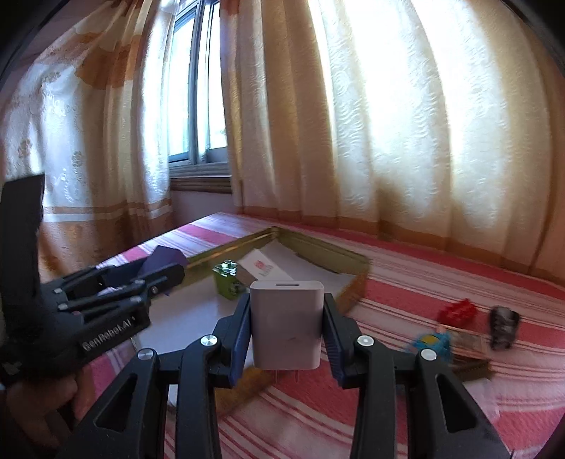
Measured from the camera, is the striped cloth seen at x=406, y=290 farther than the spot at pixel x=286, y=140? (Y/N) N
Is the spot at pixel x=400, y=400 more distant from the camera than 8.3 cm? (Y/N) Y
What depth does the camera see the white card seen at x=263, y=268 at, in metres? roughly 0.261 m
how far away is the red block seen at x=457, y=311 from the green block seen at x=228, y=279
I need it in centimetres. roughly 30.5 cm
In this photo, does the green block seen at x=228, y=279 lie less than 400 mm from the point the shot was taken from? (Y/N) Y
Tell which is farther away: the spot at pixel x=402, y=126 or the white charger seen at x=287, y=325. the spot at pixel x=402, y=126
